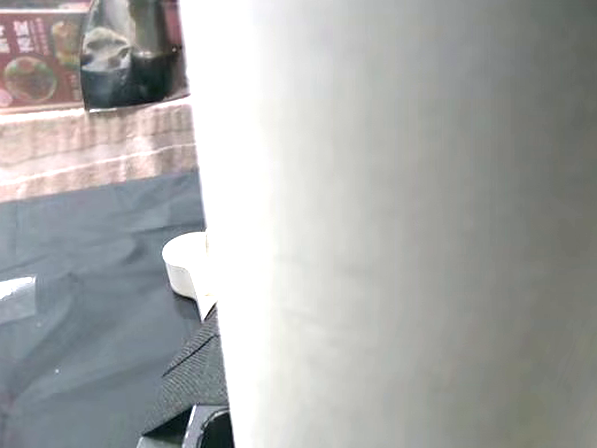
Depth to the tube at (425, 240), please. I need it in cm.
4.5 centimeters.
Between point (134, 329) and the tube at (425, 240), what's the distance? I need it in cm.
approx 36.0 centimeters
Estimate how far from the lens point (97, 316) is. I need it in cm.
About 37.8 centimeters.
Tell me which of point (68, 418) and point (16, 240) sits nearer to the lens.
It's point (68, 418).
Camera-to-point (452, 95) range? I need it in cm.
4.0 centimeters, roughly.
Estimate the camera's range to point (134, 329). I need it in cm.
Roughly 36.7 centimeters.
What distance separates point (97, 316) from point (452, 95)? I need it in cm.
Best guess: 39.0 centimeters.
